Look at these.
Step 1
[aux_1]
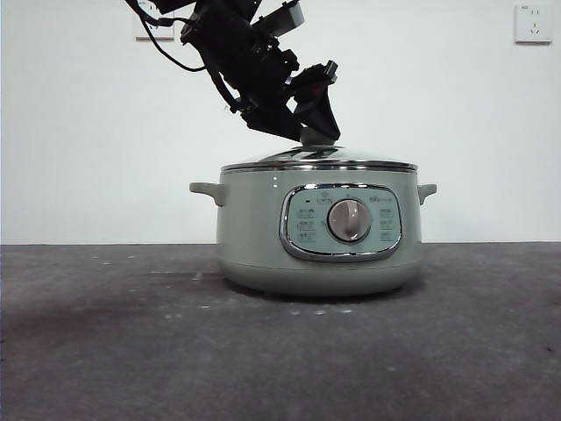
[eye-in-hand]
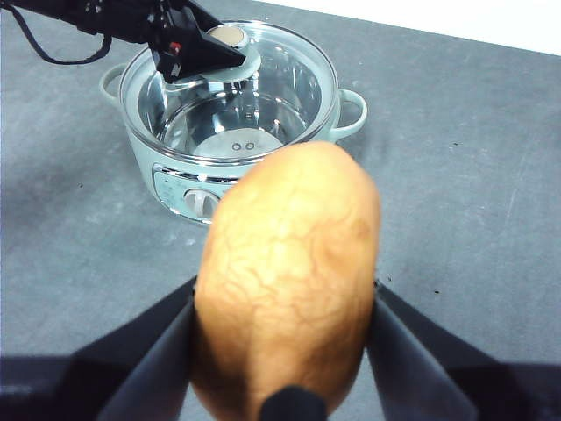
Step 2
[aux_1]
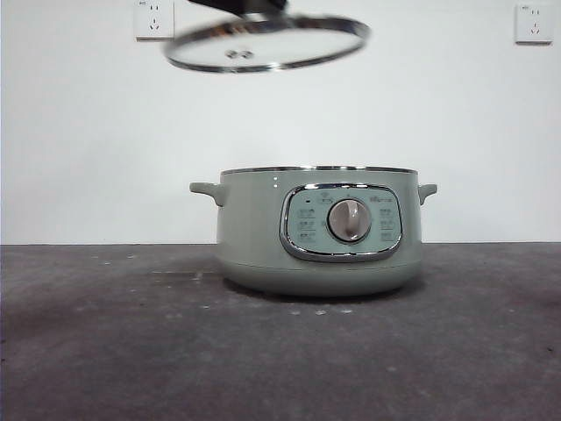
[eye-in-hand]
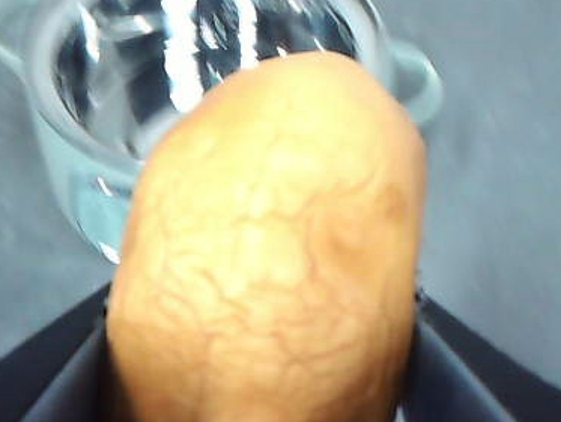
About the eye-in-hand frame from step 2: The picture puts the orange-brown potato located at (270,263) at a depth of 3.5 in.
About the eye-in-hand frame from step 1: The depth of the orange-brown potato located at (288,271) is 3.5 in.
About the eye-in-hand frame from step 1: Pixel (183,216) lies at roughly 17.5 in from the camera.
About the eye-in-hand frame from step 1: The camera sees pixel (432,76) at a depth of 26.4 in.
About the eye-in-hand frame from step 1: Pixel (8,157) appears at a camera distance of 21.5 in.
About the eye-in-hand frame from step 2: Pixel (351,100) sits 4.2 in from the camera.
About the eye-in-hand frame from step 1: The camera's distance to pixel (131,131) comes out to 16.0 in.
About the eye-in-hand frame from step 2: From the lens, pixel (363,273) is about 3.8 in away.
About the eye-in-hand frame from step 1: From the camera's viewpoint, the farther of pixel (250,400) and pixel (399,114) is pixel (399,114).
